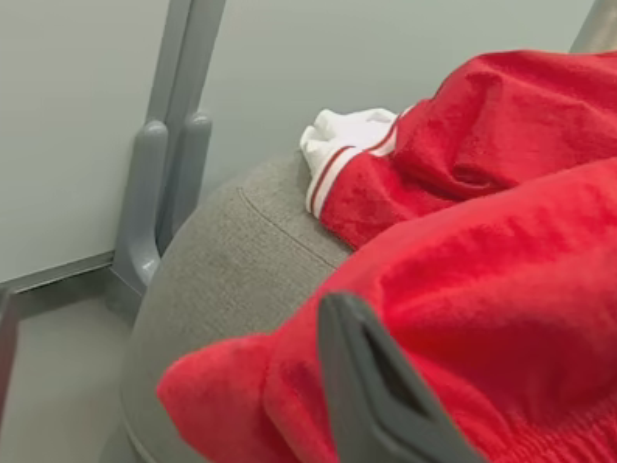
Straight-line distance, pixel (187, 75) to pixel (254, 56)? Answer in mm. roughly 99 millimetres
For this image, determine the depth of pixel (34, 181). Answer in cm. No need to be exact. It's about 70 centimetres away.
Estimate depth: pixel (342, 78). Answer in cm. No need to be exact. Roughly 102 centimetres from the viewpoint.
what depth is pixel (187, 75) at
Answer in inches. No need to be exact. Maybe 31 inches.
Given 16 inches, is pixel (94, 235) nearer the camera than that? no
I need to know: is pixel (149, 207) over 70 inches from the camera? no
